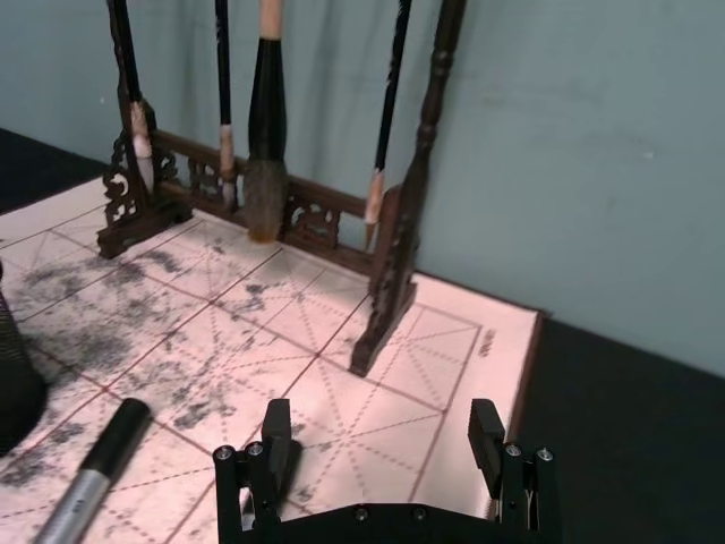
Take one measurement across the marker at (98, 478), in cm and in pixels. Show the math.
Actual size ≈ 1.9 cm
Opposite edges: (80, 467), (110, 486)
Size in the image = sqrt((110 - 80)^2 + (486 - 467)^2) = 36 px
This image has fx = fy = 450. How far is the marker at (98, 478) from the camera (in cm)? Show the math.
Depth = focal length * actual size / size in the image = 450 * 1.9 / 36 = 23.8 cm
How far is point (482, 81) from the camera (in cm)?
34.4
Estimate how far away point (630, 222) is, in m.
0.35
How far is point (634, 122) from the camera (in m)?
0.32
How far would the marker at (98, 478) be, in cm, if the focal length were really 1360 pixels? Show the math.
Depth = focal length * actual size / size in the image = 1360 * 1.9 / 36 = 71.8 cm
